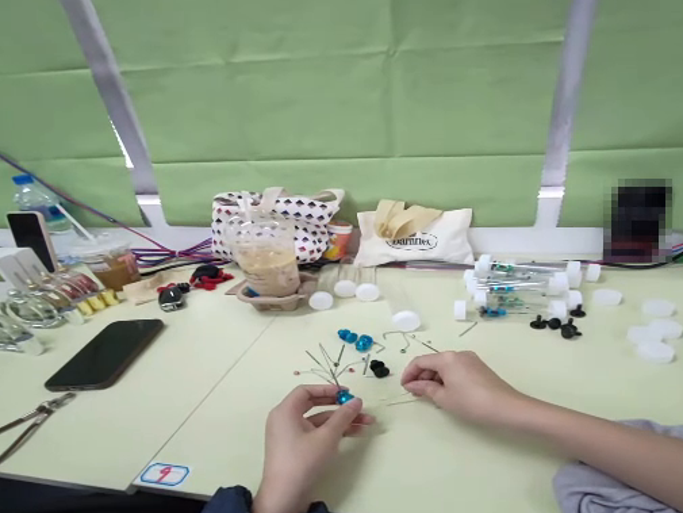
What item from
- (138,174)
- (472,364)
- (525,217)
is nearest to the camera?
(472,364)

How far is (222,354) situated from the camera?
1.774ft

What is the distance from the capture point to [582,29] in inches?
24.55

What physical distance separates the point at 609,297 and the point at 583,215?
0.703ft

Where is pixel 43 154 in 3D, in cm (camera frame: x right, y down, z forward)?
(-55.8, -24.8, 89.8)

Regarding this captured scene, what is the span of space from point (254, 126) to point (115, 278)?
40.9 centimetres

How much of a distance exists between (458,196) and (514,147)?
0.128 metres

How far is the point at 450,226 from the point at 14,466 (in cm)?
66.8

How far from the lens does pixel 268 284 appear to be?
606 mm

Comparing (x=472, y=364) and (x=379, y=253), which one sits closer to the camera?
(x=472, y=364)

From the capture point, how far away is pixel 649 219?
659 mm

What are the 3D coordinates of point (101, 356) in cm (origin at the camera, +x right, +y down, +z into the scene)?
(-30.2, 17.0, 55.7)

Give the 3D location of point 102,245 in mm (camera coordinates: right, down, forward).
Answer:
(-395, -20, 762)

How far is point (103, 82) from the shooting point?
847 mm

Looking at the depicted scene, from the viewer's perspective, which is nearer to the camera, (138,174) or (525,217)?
(525,217)

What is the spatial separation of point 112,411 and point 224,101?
622 mm

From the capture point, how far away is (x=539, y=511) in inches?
10.78

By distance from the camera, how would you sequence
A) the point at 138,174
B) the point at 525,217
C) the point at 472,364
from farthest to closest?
the point at 138,174 → the point at 525,217 → the point at 472,364

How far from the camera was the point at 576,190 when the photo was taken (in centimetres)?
68.4

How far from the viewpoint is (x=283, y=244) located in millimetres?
633

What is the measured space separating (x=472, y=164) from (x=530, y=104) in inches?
5.09

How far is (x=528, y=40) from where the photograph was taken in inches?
24.03
